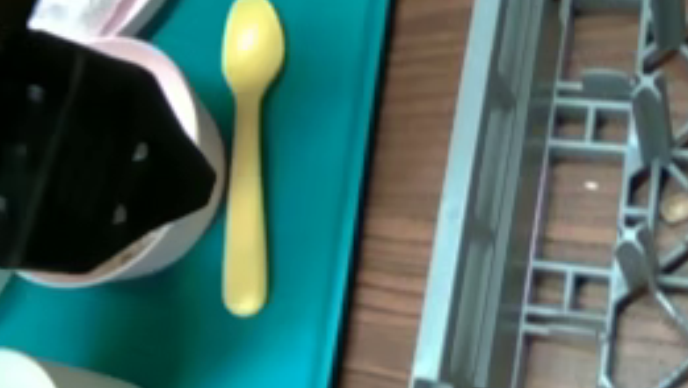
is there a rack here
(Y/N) Y
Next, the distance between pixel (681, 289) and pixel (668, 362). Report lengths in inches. ~1 inch
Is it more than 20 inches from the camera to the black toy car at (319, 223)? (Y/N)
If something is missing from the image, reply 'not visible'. not visible
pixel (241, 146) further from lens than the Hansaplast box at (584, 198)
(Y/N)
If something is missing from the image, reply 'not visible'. not visible
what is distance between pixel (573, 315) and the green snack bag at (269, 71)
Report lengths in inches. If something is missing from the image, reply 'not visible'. not visible
